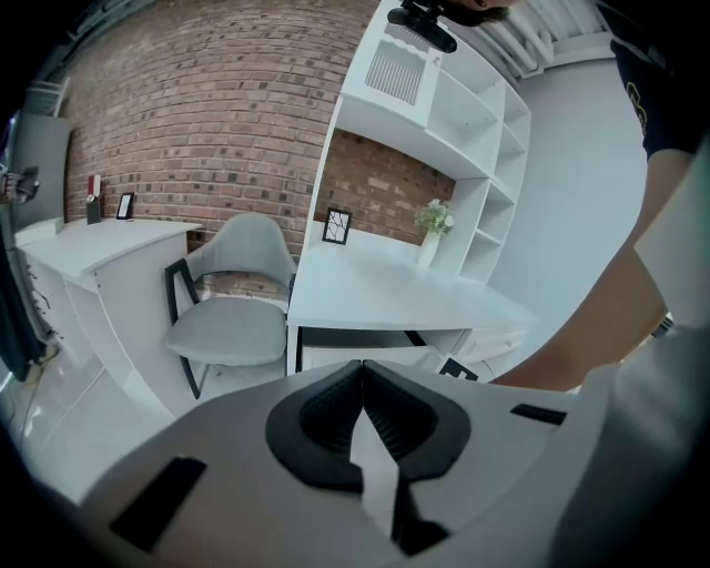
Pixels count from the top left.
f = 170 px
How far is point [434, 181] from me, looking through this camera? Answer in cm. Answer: 82.3 cm
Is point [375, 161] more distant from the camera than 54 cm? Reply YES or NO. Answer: YES
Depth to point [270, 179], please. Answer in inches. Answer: 25.1 in
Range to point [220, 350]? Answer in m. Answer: 0.422 m
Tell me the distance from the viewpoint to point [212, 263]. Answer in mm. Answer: 612 mm
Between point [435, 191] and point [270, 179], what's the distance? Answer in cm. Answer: 87.3 cm
